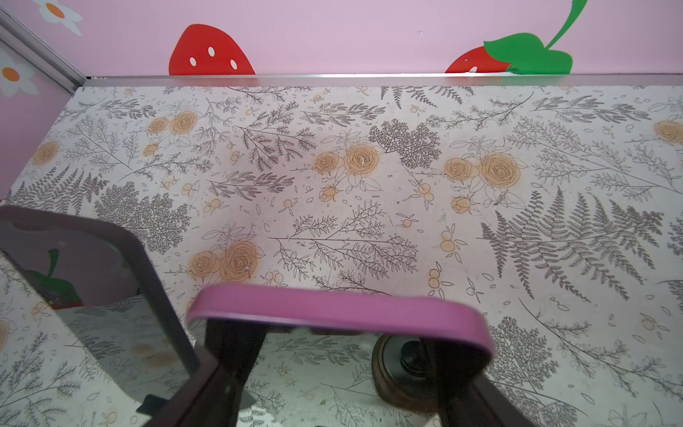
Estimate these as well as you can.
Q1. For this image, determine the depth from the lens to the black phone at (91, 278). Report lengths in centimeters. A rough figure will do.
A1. About 10 cm.

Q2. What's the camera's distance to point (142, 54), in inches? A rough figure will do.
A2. Its depth is about 15 in.

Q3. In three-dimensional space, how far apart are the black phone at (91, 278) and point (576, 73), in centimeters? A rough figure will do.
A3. Roughly 50 cm.

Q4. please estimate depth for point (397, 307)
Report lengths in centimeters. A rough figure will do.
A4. 5 cm, roughly.

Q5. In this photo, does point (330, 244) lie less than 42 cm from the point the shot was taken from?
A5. Yes.

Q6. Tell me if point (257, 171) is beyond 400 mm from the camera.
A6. No.

